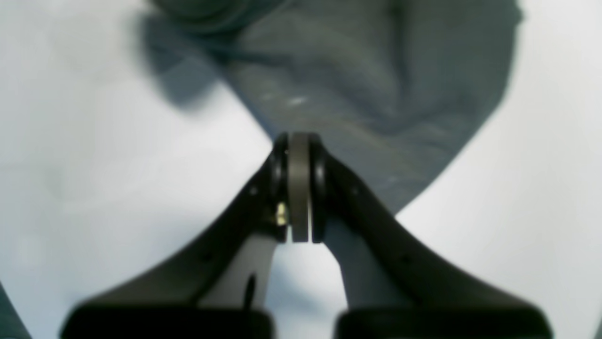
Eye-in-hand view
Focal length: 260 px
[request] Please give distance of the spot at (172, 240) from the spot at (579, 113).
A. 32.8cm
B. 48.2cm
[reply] A
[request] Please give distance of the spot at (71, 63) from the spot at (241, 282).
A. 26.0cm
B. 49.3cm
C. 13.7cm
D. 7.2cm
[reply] C
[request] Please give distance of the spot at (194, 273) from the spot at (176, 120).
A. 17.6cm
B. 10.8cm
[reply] B
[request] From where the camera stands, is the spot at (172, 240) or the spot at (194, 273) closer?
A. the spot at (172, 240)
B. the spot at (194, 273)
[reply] B
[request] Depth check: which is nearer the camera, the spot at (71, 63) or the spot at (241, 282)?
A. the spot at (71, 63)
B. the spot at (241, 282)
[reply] B
